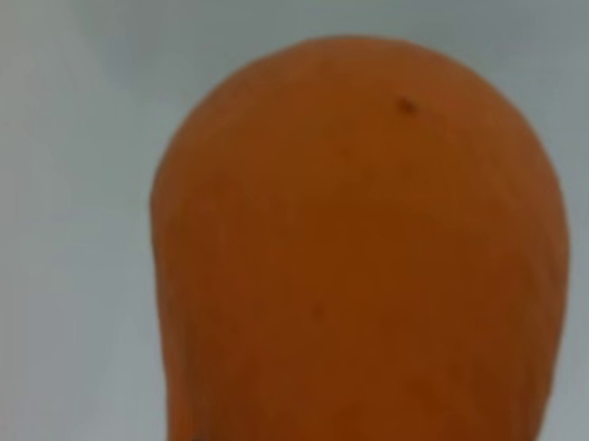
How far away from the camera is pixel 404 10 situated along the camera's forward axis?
0.268 meters

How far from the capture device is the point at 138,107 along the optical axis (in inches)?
10.93

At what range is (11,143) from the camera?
0.924 ft

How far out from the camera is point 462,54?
0.269 metres

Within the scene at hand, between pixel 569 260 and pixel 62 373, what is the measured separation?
0.505 feet

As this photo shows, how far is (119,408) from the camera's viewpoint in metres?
0.294

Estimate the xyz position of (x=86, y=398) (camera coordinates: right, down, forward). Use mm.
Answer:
(-63, 54, 294)

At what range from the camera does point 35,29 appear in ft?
0.904

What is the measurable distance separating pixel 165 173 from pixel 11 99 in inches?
1.98

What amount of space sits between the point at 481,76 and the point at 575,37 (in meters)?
0.028

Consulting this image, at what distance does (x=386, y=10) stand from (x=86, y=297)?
123mm

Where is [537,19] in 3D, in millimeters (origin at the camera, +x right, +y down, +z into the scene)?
(68, -56, 266)

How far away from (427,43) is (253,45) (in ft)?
0.164

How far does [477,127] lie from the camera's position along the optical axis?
27.0 centimetres

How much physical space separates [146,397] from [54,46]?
10.8 cm

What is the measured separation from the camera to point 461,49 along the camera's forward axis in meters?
0.269

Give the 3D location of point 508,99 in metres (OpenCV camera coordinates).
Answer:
(0.061, -0.035, 0.271)

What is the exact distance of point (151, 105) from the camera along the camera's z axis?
0.277m
